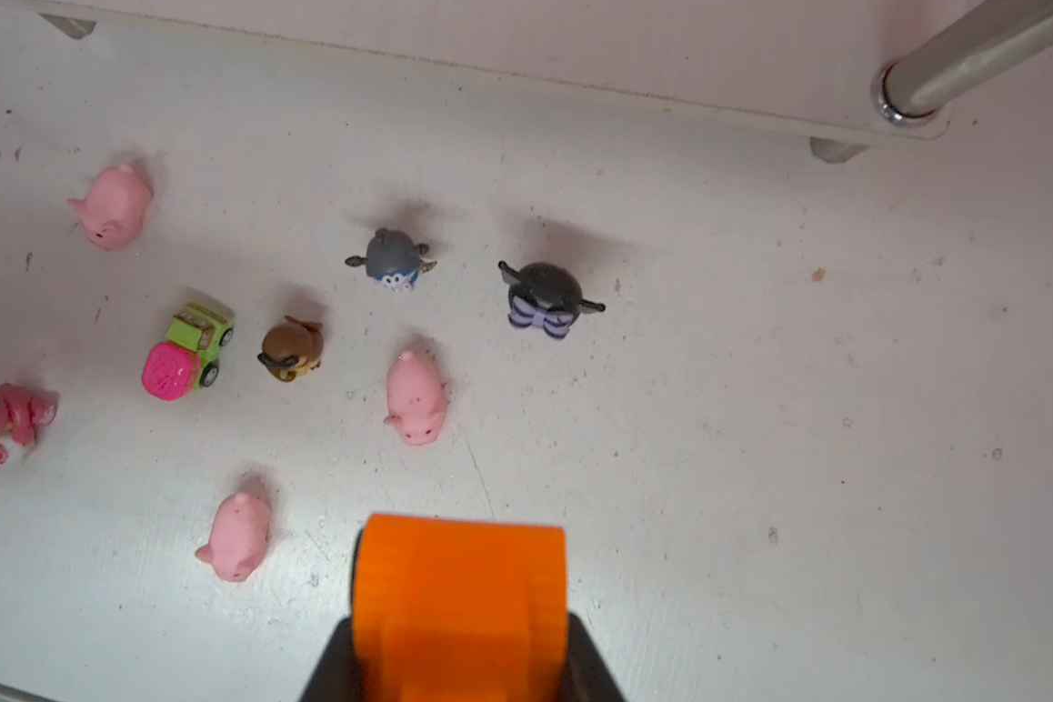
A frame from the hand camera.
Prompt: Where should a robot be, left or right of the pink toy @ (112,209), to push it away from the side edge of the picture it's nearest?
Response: Left.

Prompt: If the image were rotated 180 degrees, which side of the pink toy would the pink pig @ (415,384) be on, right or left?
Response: Left.

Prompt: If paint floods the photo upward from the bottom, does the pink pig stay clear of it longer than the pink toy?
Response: No.

